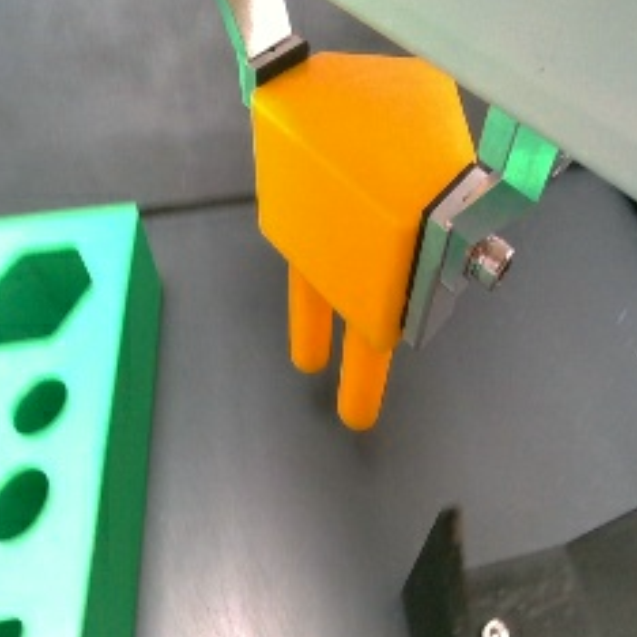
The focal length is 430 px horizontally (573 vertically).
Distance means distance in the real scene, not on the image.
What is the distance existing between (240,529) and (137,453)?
0.186ft

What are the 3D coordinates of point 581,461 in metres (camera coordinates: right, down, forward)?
(0.137, 0.056, 0.219)

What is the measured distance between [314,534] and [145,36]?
26.2 cm

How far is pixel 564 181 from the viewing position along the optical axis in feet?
1.082

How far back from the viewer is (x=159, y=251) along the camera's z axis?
0.954 feet

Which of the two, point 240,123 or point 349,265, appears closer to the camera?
point 349,265

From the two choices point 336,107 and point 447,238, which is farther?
point 336,107

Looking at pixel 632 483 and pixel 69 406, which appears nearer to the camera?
pixel 69 406

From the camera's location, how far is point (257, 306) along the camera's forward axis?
26.8cm

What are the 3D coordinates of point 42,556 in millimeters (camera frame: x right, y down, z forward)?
(-97, 63, 147)

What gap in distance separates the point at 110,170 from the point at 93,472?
189 millimetres

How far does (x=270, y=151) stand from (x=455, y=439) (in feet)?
0.501

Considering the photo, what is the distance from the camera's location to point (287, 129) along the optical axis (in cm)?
12.8

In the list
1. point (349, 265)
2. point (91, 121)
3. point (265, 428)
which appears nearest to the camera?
point (349, 265)

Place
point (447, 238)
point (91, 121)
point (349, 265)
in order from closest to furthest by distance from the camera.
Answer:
point (447, 238) → point (349, 265) → point (91, 121)

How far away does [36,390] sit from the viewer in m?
0.184

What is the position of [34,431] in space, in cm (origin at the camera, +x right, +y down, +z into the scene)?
(-12.6, 3.8, 18.6)

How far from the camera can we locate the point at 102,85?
0.287 metres

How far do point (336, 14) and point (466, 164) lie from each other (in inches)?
8.47

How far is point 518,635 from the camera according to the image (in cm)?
17.4

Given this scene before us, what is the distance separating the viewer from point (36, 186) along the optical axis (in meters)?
0.291

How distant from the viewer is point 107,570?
0.524 ft
